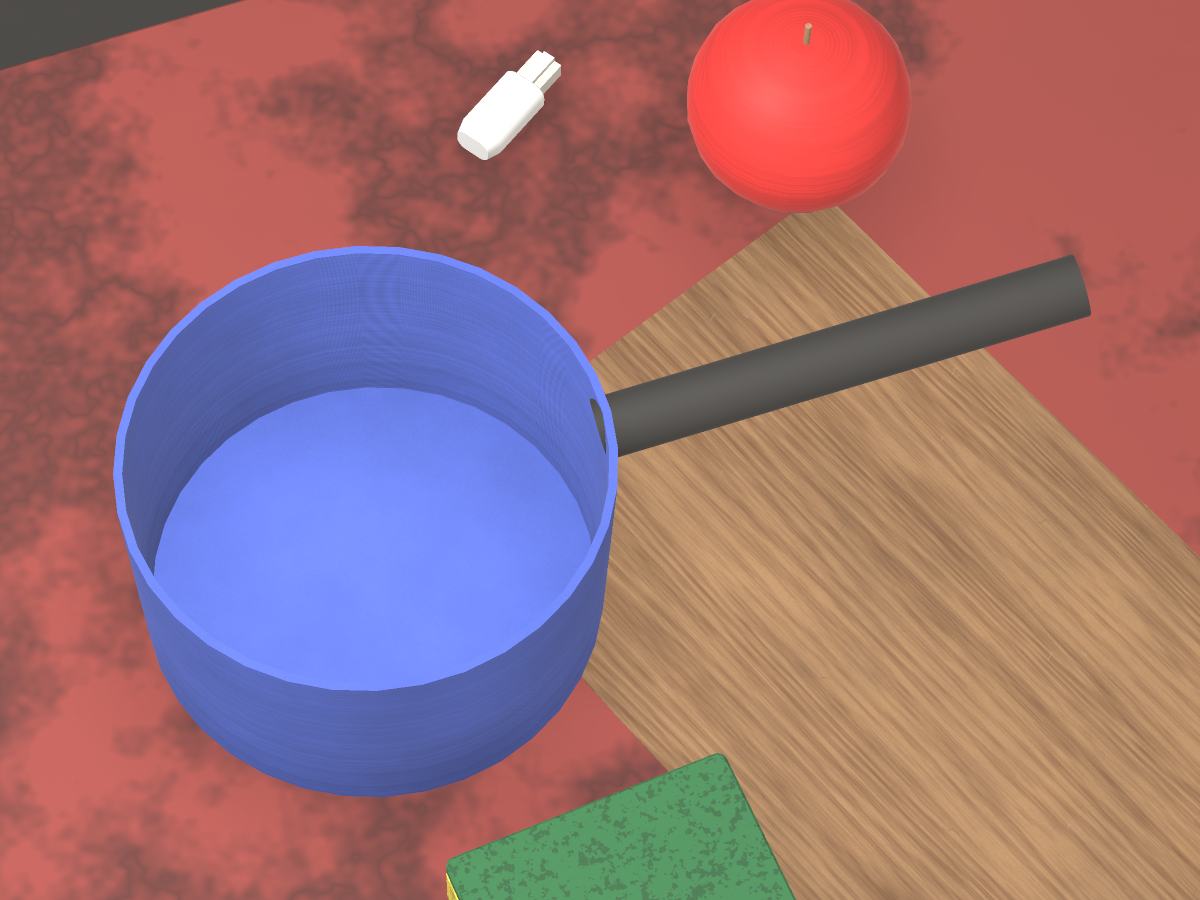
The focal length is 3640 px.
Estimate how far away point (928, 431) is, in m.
1.345
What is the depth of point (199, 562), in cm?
130.7
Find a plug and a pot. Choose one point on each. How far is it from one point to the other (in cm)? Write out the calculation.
Plug: at (508, 106), depth ≈ 139.2 cm
Pot: at (428, 497), depth ≈ 132.2 cm
Gap in the image plane ≈ 15.1 cm
Depth gap = 139.2 - 132.2 = 7.0 cm
Distance = sqrt(gap in the image plane^2 + depth gap^2) = sqrt(15.1^2 + 7.0^2) = 16.6 cm
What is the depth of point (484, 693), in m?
1.215
